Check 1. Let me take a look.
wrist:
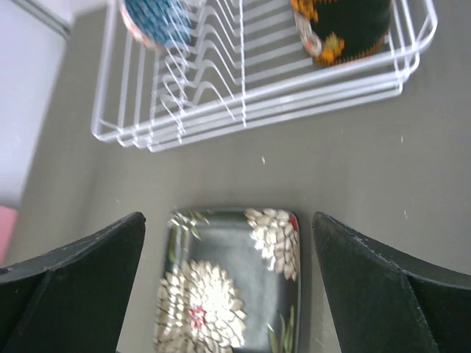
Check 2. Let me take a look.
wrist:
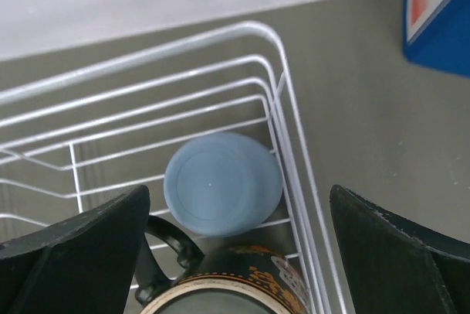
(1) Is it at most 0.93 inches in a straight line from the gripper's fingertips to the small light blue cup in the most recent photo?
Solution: Yes.
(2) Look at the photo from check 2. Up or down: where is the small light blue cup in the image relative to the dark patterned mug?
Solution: Up.
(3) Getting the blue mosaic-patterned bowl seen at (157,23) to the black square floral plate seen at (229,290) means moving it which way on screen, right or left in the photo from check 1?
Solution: Right.
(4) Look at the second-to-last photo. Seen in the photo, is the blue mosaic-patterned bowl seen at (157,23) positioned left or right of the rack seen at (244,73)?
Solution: Left.
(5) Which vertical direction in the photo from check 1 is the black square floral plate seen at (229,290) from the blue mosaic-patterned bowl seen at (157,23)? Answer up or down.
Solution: Down.
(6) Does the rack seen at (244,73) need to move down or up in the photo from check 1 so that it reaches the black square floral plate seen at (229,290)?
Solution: Down.
